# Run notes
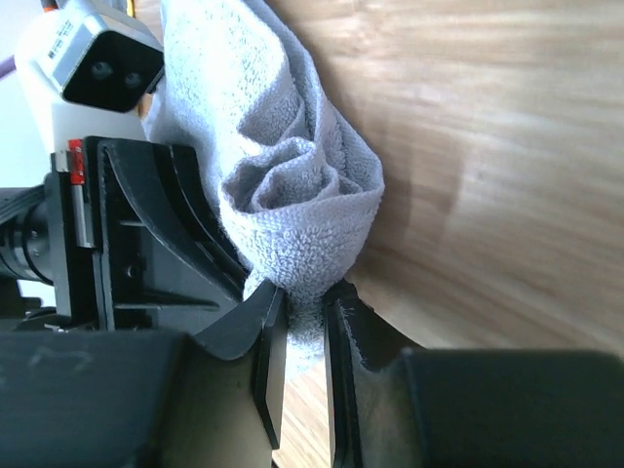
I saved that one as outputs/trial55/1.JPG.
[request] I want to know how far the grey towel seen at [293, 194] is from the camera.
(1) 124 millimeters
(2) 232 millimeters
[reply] 1
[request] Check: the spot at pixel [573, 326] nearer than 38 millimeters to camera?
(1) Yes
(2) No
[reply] 2
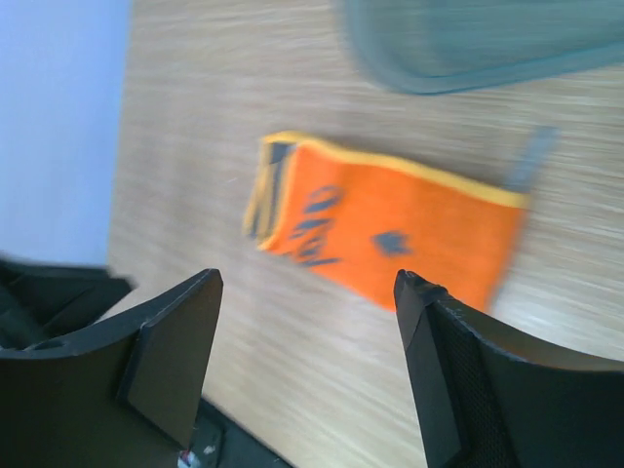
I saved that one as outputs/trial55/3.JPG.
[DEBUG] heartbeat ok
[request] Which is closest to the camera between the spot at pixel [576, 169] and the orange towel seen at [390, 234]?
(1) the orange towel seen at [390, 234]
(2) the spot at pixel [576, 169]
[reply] 2
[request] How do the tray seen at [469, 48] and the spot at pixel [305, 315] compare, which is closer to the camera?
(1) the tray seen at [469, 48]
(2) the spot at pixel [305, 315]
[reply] 1
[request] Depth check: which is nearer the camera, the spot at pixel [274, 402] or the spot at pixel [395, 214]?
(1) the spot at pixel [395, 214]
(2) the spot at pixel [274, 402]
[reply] 1
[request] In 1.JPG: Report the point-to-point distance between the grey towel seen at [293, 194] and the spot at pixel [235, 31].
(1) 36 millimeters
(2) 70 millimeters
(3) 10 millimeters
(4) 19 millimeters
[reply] 2
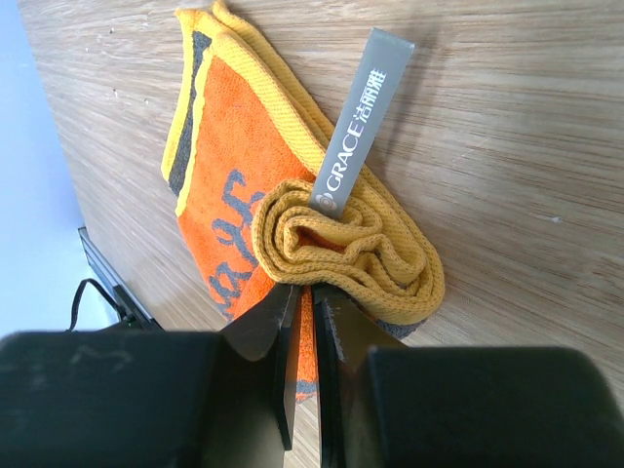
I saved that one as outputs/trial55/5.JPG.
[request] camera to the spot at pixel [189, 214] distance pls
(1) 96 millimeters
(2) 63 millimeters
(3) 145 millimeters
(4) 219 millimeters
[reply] 4
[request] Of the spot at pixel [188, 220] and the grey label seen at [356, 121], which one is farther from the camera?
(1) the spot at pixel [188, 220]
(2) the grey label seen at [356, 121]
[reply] 1
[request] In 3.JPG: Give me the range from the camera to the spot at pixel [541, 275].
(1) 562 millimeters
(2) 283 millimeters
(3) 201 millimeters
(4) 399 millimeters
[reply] 2
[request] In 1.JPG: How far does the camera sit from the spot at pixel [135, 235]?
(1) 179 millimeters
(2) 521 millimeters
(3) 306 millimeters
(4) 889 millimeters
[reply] 1
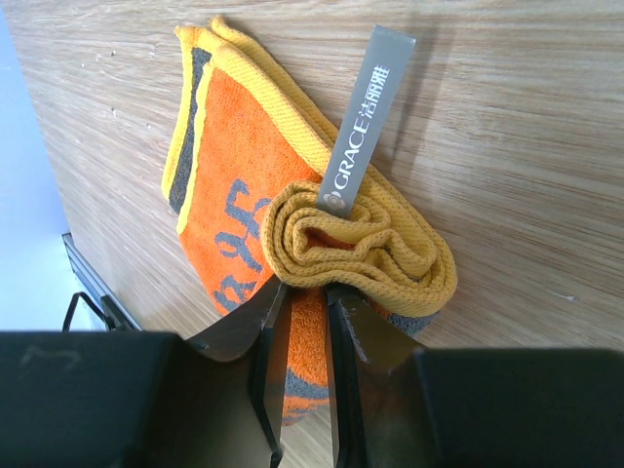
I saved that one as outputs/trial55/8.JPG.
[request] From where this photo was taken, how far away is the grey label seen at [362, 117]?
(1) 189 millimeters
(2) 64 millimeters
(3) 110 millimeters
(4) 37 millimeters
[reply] 3
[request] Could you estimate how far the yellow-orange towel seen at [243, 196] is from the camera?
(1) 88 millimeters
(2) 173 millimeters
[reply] 2
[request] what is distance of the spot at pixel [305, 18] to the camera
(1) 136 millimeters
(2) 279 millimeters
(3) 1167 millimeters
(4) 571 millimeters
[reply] 1
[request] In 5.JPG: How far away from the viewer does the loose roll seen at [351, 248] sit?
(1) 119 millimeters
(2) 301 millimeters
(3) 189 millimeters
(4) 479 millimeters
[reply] 1
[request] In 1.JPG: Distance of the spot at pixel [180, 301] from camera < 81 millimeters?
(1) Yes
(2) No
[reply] 2
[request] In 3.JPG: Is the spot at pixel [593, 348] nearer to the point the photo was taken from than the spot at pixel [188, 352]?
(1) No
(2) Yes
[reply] 1
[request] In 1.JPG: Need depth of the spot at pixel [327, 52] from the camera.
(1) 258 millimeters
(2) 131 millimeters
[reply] 2
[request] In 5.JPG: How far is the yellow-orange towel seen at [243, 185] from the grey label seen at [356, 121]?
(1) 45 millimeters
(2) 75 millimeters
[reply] 2
